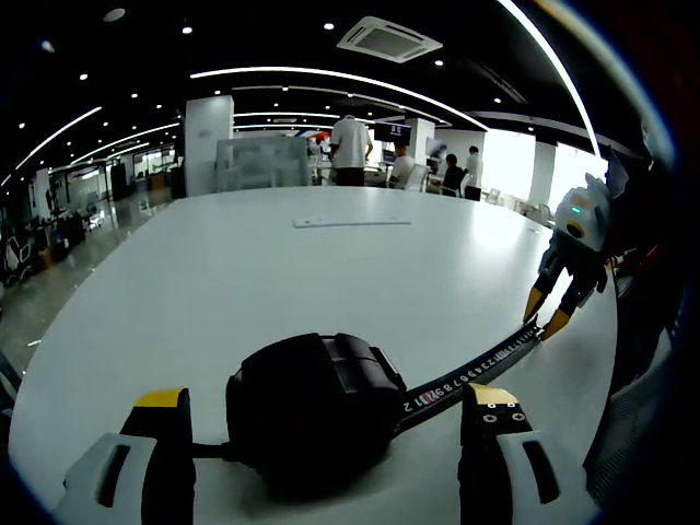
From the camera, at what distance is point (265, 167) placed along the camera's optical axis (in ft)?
3.34

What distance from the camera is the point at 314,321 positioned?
22.0cm

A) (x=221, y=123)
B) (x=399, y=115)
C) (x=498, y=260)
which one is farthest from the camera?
(x=399, y=115)

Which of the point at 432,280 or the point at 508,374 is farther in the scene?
the point at 432,280

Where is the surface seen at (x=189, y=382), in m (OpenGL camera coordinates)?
(-0.117, -0.083, -0.142)

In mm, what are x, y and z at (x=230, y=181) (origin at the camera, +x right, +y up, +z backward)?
(-533, 472, -987)

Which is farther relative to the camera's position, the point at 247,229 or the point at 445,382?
the point at 247,229

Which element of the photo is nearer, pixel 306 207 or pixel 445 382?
pixel 445 382

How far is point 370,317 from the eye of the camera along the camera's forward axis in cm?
22.7

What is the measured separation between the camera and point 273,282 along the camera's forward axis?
272 mm

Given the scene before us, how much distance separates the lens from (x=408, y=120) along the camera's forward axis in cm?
543.0

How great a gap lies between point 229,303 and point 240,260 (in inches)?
3.98

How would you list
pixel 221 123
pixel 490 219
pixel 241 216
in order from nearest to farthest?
pixel 241 216 < pixel 490 219 < pixel 221 123

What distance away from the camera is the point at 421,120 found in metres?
5.20

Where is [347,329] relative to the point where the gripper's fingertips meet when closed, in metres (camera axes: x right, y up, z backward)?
(0.004, 0.010, -0.095)

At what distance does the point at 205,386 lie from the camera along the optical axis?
5.62 inches

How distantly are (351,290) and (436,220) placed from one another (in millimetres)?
429

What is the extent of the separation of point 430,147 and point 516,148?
2468 millimetres

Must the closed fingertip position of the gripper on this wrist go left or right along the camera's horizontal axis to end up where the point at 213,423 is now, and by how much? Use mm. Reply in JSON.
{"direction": "left", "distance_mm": 88}

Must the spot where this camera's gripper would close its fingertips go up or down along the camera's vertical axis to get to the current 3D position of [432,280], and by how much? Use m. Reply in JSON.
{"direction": "up", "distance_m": 0.054}

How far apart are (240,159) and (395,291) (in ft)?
3.53

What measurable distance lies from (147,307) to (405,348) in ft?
0.95

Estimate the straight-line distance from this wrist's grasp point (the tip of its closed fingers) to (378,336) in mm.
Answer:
96

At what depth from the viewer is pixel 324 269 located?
30.5cm

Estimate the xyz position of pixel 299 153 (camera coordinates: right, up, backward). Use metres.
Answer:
(-0.201, 0.625, -1.051)

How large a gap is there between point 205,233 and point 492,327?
50.7 cm

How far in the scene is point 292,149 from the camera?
103.4cm
